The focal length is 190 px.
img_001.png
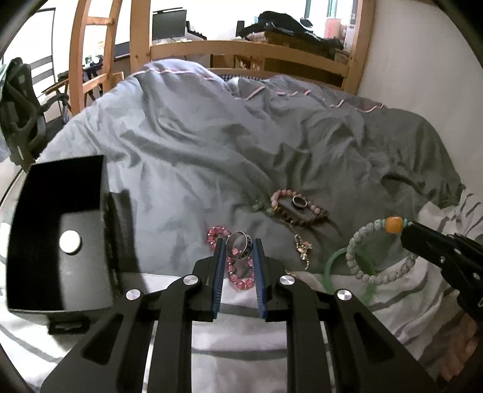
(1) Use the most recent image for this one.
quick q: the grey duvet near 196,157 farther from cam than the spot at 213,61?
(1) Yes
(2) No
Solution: 2
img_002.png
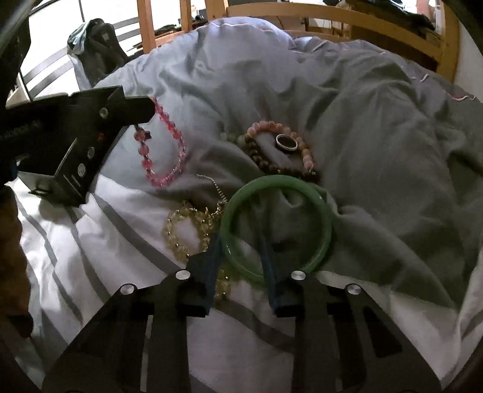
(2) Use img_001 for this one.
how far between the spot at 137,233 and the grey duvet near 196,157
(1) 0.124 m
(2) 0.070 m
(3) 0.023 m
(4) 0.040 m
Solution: 1
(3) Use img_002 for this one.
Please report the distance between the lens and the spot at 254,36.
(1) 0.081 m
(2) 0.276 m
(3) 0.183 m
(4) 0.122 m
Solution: 2
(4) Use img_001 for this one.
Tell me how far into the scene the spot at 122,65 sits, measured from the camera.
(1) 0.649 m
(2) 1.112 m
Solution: 2
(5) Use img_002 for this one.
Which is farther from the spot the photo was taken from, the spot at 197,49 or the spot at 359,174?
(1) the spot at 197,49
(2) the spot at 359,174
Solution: 1
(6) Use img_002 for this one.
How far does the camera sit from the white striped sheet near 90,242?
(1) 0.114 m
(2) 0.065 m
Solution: 1
